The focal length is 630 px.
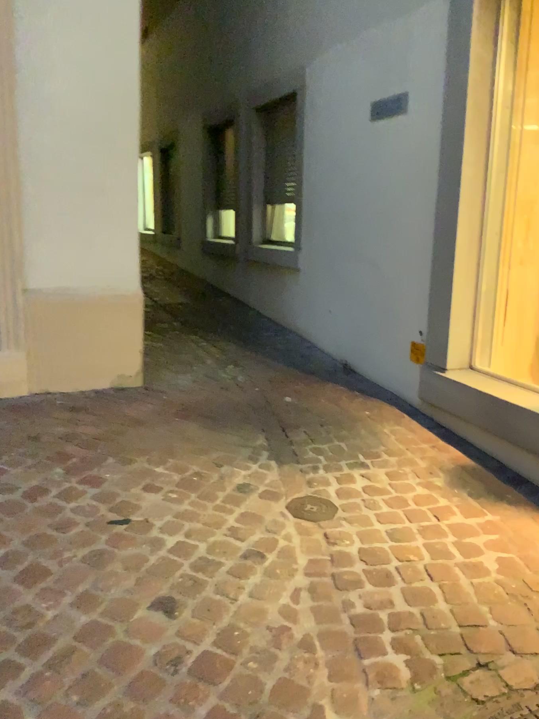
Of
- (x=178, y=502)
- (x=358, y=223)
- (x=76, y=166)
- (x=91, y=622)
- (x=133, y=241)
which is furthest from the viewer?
(x=358, y=223)

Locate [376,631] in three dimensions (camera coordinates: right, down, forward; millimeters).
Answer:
(301, 764, 1801)

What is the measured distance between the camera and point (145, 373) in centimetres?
388

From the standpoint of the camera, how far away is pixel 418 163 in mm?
3340

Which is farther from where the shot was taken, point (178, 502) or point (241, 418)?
point (241, 418)

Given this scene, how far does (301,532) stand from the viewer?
89.4 inches

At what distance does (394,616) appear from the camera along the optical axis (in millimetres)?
1865

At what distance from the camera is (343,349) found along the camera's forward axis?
14.0 ft

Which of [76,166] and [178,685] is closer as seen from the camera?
[178,685]

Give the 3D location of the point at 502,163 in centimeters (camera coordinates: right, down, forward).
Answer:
(116, -98, 313)

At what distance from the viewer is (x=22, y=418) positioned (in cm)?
295

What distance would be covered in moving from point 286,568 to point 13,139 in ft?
7.79

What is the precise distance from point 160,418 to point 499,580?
1740mm

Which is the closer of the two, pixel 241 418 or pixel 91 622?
pixel 91 622

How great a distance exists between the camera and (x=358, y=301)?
4.07 meters

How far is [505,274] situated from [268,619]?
2.23m

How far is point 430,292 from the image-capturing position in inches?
130

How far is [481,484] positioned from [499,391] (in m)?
0.47

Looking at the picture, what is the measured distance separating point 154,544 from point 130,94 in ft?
7.77

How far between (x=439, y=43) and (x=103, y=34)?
1.68 meters

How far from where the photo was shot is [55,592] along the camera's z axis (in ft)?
5.92

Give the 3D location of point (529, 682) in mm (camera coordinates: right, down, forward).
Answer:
(673, 835, 1657)

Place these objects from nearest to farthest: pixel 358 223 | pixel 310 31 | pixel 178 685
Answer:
1. pixel 178 685
2. pixel 358 223
3. pixel 310 31
